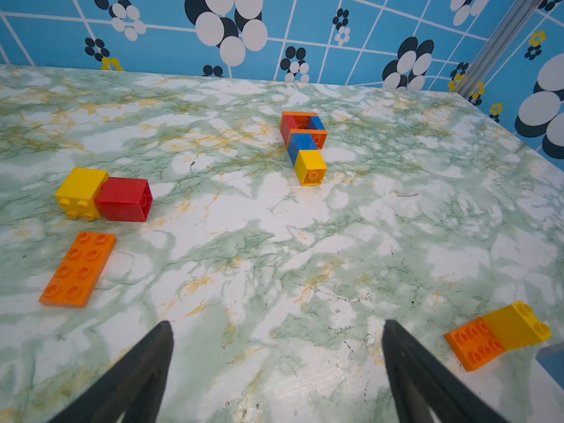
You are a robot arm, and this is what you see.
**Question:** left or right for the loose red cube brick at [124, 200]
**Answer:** left

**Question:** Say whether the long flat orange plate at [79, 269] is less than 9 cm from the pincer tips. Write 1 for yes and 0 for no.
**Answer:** 0

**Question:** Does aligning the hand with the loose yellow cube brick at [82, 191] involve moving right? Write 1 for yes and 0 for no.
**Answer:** 0

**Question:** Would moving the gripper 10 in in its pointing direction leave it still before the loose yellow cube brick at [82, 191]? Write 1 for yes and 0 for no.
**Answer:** 0

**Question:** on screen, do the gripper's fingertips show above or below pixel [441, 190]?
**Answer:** below

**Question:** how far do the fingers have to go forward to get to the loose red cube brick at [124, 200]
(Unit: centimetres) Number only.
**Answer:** 15.6

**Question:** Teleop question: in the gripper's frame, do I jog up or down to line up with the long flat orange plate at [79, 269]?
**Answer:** down

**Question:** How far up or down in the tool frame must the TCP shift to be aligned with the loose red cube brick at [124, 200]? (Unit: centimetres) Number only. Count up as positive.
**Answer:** -2.3

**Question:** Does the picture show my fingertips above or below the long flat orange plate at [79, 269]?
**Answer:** below

